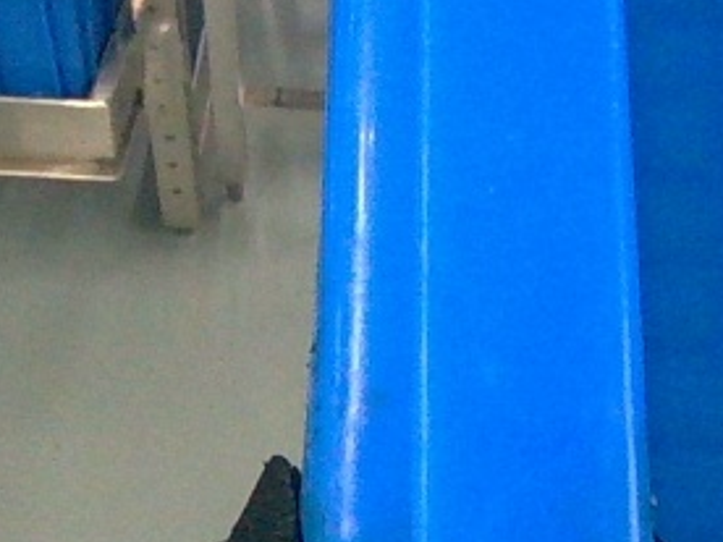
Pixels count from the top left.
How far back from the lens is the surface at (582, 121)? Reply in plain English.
About 7.4cm from the camera.
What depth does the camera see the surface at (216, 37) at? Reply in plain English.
The depth is 121.3cm.
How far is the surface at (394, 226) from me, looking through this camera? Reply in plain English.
It's 7.6cm away.
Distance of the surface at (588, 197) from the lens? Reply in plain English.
That's 7.3cm.
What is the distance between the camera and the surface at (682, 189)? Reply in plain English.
I'd estimate 24.5cm.
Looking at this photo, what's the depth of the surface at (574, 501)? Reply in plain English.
6.7cm, roughly.
